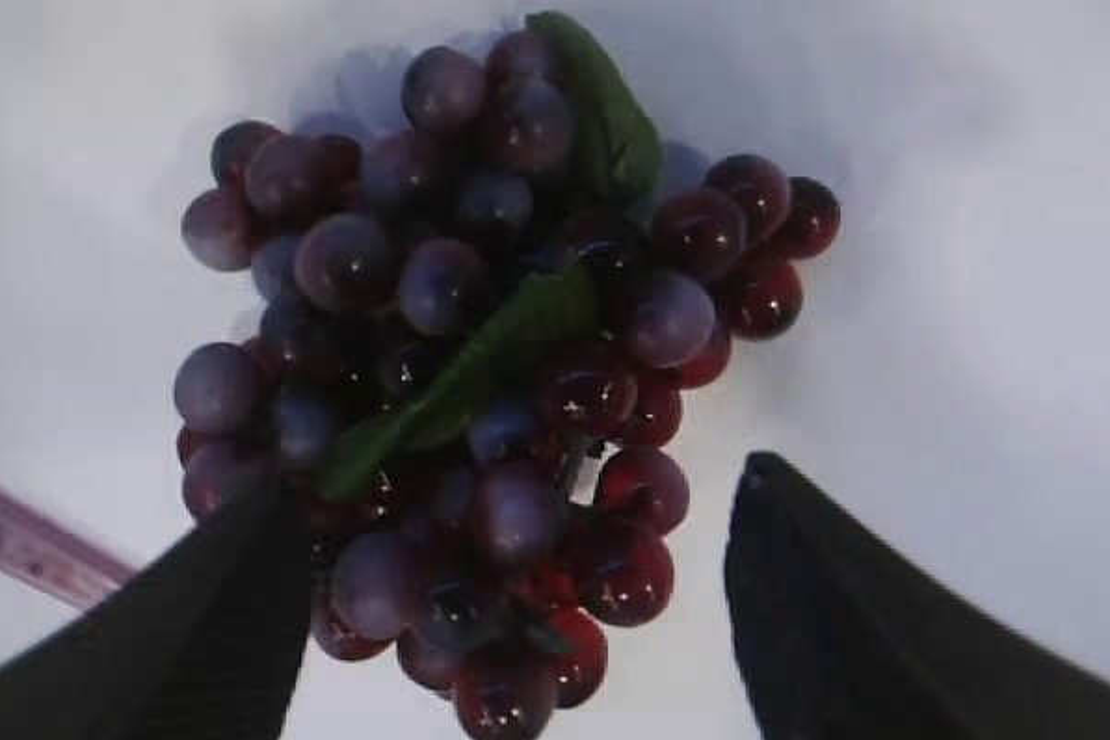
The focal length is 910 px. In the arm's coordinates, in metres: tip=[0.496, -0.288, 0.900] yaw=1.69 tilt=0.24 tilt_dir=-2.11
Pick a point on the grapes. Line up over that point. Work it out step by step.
Grapes: pixel (484, 363)
Going straight down, the gripper lands at: (554, 373)
Offset right in the picture ≈ -0.012 m
Offset up in the picture ≈ 0.001 m
Picture right, in the arm's axes = (cos(yaw), sin(yaw)) = (cos(1.69), sin(1.69)) = (-0.119, 0.993)
Picture up, in the arm's axes = (-sin(yaw), cos(yaw)) = (-0.993, -0.119)
Move = offset right × picture right + offset up × picture up = -0.012 × (-0.119, 0.993) + 0.001 × (-0.993, -0.119) = (0.000, -0.012) m
Goal = tip + move = (0.496, -0.288) + (0.000, -0.012) = (0.496, -0.300) m
Length of the move = √(0.000² + (-0.012)²) = 0.012 m
Lined up before the move (within 0.02 m)? 0.012 < 0.02, so yes
